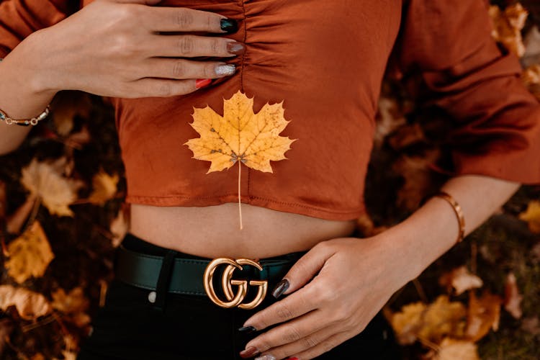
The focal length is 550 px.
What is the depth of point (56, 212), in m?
0.880
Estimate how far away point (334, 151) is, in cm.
64.2
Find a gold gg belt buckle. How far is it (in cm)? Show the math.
Pixel: (231, 281)
Edges: (204, 271), (263, 297)
Size in the image = sqrt((263 - 204)**2 + (297 - 271)**2) = 64 px
Real size ~ 7.0 cm
Depth = focal length * real size / size in the image = 550 * 7.0 / 64 = 60.2 cm
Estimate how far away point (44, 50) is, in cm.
60.4
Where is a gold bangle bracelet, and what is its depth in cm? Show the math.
Pixel: (457, 213)
Edges: (443, 191), (464, 236)
Size in the image = sqrt((464 - 443)**2 + (236 - 191)**2) = 50 px
Real size ~ 6.3 cm
Depth = focal length * real size / size in the image = 550 * 6.3 / 50 = 69.3 cm
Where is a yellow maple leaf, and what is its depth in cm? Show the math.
Pixel: (240, 137)
Edges: (183, 144), (294, 140)
Size in the image = sqrt((294 - 183)**2 + (144 - 140)**2) = 111 px
Real size ~ 12.2 cm
Depth = focal length * real size / size in the image = 550 * 12.2 / 111 = 60.5 cm
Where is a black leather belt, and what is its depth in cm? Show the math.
Pixel: (186, 271)
Edges: (117, 271), (301, 255)
Size in the image = sqrt((301 - 117)**2 + (271 - 255)**2) = 185 px
Real size ~ 21.1 cm
Depth = focal length * real size / size in the image = 550 * 21.1 / 185 = 62.7 cm
